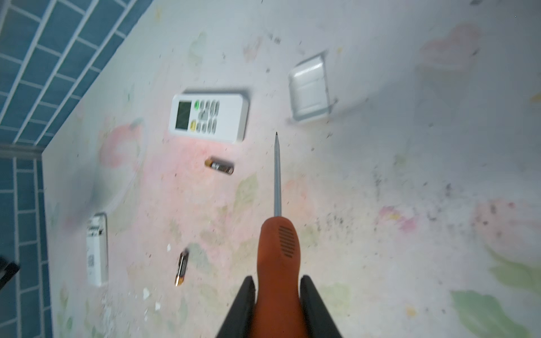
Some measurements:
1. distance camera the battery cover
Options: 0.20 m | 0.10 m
0.20 m
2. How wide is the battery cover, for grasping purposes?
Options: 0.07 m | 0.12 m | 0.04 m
0.04 m
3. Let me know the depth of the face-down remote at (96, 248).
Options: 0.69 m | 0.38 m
0.38 m
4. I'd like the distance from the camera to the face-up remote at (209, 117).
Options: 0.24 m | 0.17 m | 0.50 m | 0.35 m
0.24 m
